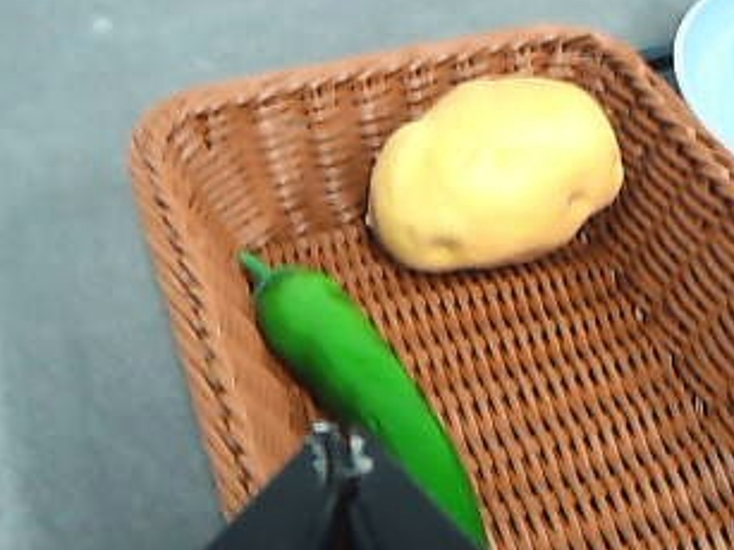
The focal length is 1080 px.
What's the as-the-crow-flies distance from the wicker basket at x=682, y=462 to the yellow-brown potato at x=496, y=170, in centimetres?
10.8
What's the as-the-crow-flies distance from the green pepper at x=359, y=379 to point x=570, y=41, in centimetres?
16.6
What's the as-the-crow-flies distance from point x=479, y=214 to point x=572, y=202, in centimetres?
3.6
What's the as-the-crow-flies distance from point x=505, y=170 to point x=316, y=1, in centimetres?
21.7
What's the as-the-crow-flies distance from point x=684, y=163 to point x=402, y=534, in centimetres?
29.5
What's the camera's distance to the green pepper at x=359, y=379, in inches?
12.8
